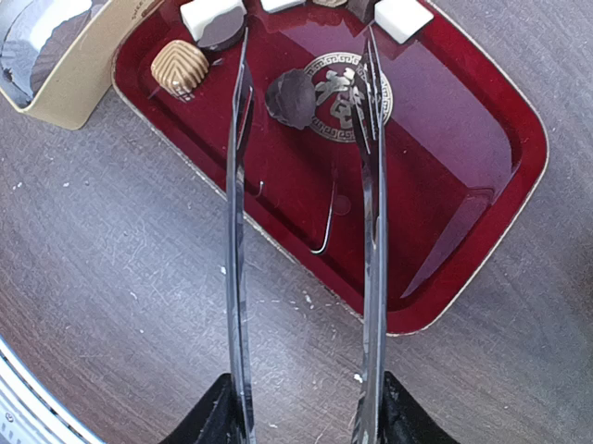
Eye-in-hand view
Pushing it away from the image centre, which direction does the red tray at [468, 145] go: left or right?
right
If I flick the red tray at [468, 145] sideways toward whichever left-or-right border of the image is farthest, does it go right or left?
left
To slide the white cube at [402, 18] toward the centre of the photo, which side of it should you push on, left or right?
right
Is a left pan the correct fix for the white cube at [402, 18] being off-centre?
no
